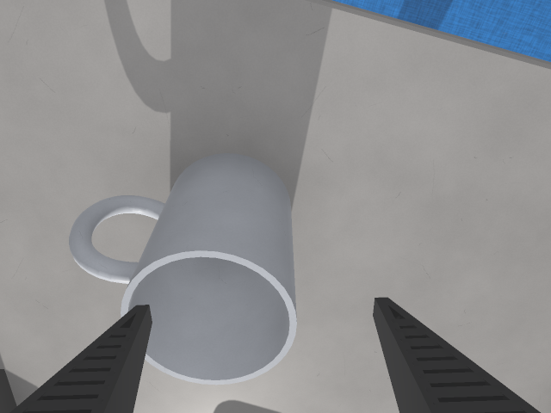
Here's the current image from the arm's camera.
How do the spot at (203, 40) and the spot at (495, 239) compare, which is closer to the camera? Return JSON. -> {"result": "spot at (203, 40)"}
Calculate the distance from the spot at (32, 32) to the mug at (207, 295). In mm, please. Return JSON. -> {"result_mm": 168}
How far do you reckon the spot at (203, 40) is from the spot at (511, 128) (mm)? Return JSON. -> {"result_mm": 174}
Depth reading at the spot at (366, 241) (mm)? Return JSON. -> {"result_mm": 294}
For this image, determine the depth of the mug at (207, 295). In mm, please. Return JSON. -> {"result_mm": 262}
